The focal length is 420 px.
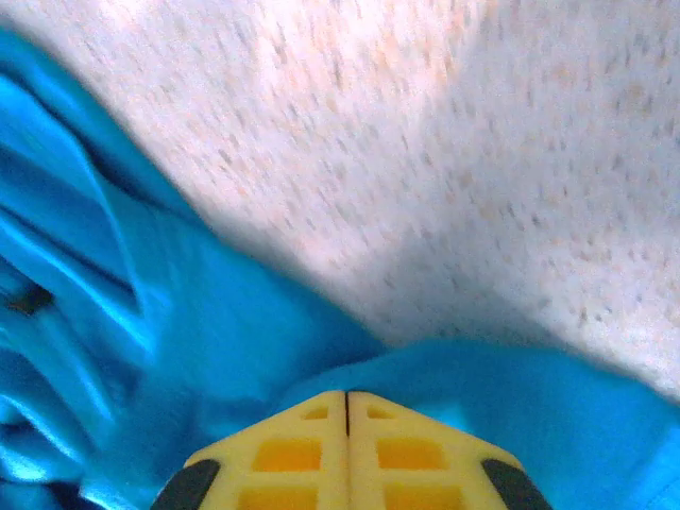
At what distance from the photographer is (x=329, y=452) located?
6.5 cm

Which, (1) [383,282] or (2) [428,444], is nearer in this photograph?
(2) [428,444]

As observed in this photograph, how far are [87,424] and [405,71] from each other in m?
0.19

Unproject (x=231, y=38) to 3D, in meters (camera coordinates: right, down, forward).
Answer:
(-0.041, -0.082, 0.154)

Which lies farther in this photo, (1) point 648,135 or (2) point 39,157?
(2) point 39,157

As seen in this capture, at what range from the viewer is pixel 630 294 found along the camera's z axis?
12.8cm

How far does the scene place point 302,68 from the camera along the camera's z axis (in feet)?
0.49

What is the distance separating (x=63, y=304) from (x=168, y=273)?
60 mm

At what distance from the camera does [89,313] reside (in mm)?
177

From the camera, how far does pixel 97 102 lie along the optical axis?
6.88 inches

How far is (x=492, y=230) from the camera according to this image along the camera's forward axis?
13.8 centimetres

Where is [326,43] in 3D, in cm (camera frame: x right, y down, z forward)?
(-0.5, -7.5, 14.4)

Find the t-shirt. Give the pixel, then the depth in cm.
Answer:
(159,309), 16.2 cm

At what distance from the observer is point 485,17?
129mm

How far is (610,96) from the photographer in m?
0.12

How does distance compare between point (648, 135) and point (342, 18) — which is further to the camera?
point (342, 18)

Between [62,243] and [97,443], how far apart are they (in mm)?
87

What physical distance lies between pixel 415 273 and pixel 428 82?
0.06m
